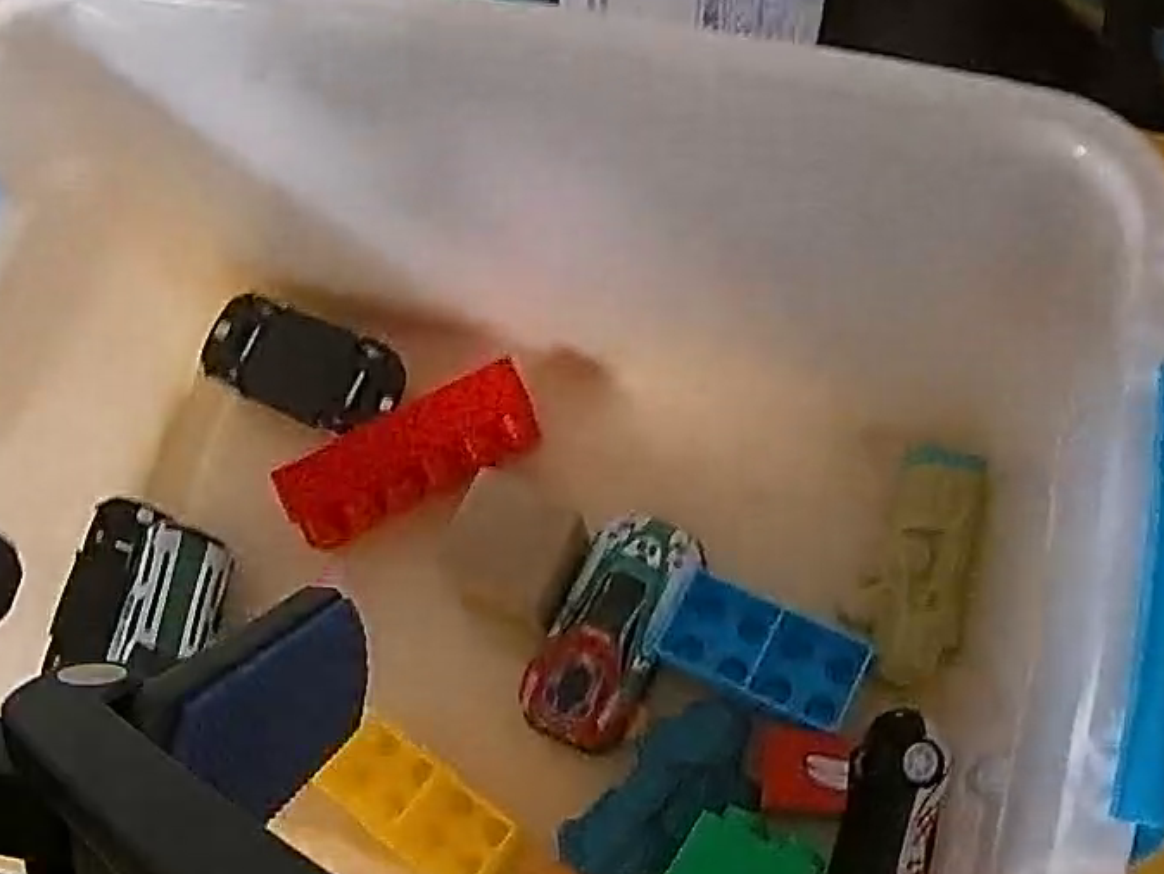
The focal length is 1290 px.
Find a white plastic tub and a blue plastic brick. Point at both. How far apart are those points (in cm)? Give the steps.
White plastic tub: pixel (750, 268), depth ≈ 30.2 cm
Blue plastic brick: pixel (788, 665), depth ≈ 30.7 cm
Offset across the image ≈ 9.7 cm
Depth offset = 30.7 − 30.2 = 0.5 cm
Total distance = √(offset across the image² + depth offset²) = √(9.7² + 0.5²) = 9.7 cm
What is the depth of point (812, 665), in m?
0.306
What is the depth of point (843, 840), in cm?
28.3
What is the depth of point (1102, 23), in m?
0.347
